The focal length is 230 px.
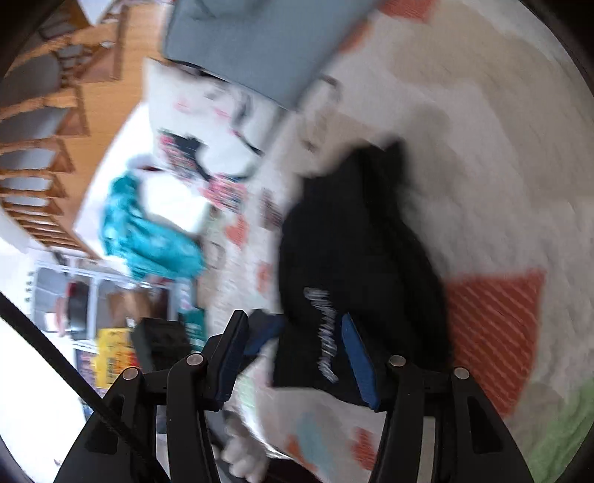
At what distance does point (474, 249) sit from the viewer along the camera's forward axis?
9.0cm

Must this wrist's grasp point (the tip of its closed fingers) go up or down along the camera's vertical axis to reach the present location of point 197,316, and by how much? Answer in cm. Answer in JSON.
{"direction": "down", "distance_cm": 16.6}

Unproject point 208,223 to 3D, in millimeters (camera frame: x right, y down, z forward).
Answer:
(-288, -95, 710)

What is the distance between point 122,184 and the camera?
58.0 cm

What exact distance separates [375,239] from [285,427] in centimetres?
27.3

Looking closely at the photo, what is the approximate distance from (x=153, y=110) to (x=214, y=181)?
22.1 cm

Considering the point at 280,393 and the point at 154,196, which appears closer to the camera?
the point at 280,393

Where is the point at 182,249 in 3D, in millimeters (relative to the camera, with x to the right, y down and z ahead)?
(-382, -8, 694)

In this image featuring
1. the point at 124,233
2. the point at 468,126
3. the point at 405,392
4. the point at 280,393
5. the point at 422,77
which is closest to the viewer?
the point at 405,392

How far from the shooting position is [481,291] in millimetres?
84

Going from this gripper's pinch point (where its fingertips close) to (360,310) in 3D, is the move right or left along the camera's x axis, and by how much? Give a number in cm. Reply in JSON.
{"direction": "right", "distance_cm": 3.3}

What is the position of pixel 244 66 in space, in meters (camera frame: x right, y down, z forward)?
(-0.070, -0.256, 0.228)

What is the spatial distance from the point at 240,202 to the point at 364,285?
41.0 centimetres

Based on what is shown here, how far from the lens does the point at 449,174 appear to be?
0.099m

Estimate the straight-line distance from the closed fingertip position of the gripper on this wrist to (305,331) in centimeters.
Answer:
3.6

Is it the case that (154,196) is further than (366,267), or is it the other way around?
(154,196)

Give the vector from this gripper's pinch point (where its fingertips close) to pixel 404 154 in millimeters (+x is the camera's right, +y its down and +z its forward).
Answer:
(73, -102, 0)

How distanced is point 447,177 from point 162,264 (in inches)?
31.59

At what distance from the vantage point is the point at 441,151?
102 millimetres

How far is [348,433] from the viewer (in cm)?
14.2

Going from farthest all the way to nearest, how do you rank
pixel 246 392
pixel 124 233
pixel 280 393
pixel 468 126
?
pixel 124 233, pixel 246 392, pixel 280 393, pixel 468 126

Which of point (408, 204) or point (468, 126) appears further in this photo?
point (408, 204)

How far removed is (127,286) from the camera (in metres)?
0.875

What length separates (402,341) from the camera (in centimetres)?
9.7

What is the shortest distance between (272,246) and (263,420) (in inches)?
11.39

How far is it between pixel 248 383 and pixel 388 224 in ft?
1.287

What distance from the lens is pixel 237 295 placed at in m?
0.482
